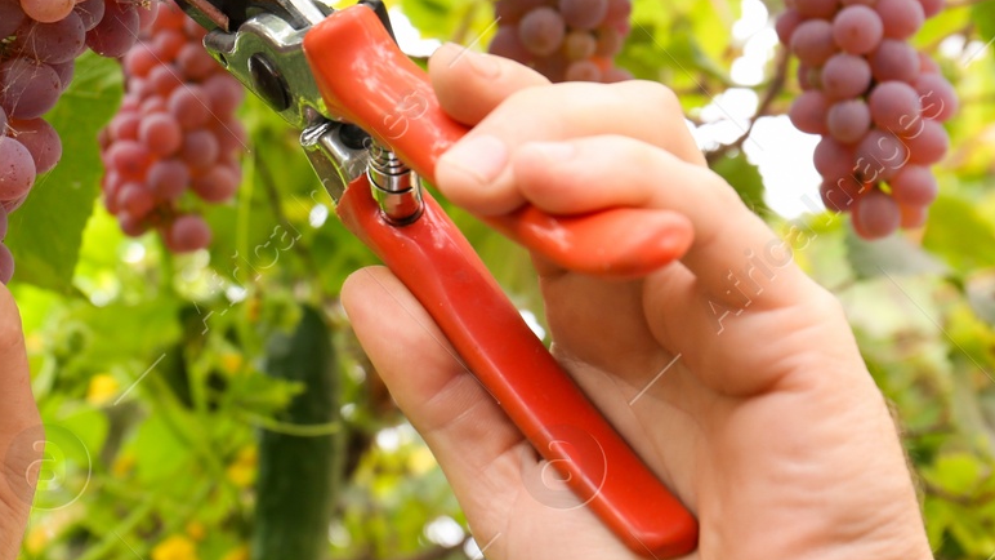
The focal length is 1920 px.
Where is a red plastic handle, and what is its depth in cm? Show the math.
Position in the image: (429, 133)
Edge pixels: (306, 38), (652, 269)
Size in pixels = √((652 − 306)² + (269 − 38)²) = 416 px
Physical size ≈ 8.9 cm
Distance from the camera = focal length × physical size / size in pixels = 1920 × 8.9 / 416 = 41.1 cm
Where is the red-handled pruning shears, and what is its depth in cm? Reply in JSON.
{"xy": [395, 209], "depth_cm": 45.4}
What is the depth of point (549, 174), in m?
0.38
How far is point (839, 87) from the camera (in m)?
0.54
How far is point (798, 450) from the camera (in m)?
0.43
